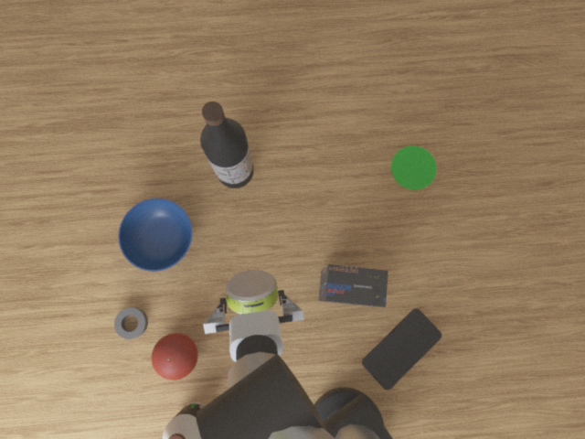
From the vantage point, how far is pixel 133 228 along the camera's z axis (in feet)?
2.97

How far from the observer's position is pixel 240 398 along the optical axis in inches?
20.23

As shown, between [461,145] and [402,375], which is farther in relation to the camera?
[461,145]

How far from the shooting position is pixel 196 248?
0.92 m

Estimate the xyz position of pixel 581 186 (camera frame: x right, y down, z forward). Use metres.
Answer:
(0.595, -0.069, 0.953)

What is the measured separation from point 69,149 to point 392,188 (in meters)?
0.67

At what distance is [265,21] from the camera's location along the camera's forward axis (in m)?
1.01

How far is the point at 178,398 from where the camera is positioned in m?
0.87

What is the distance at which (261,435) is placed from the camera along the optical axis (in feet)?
1.61

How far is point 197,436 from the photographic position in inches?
29.41

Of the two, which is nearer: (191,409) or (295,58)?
(191,409)

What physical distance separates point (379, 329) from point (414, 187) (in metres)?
0.29

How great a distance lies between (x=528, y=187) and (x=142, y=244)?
0.79 m

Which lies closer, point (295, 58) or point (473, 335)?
point (473, 335)

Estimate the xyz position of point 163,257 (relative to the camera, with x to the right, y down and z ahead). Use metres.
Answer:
(-0.253, 0.074, 0.908)

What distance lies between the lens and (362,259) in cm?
92.0

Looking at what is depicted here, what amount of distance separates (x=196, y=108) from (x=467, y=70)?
1.911 feet

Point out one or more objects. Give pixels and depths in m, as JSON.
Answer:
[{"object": "coaster", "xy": [413, 167], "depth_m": 0.950}, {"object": "box", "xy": [353, 285], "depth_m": 0.747}, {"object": "bottle", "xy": [226, 147], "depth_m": 0.732}, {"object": "phone", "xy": [401, 348], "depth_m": 0.884}]
